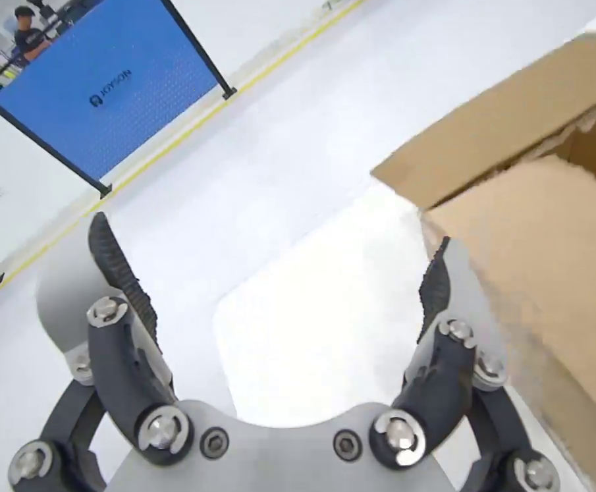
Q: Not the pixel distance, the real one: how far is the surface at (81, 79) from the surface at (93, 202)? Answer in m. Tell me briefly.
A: Going straight from the surface at (81, 79) to the surface at (93, 202) covers 1.024 metres.
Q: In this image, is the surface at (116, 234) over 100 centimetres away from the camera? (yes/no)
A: Yes
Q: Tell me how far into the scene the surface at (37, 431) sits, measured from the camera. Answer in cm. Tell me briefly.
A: The surface at (37, 431) lies at roughly 154.4 centimetres from the camera.
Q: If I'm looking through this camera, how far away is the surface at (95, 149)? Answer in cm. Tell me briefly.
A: The surface at (95, 149) is at a depth of 243.3 centimetres.
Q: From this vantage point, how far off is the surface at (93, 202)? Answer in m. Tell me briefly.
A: Along the camera's viewing axis, the surface at (93, 202) is 2.633 metres out.
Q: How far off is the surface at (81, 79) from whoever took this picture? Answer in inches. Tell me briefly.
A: From the lens, the surface at (81, 79) is about 82.7 inches away.
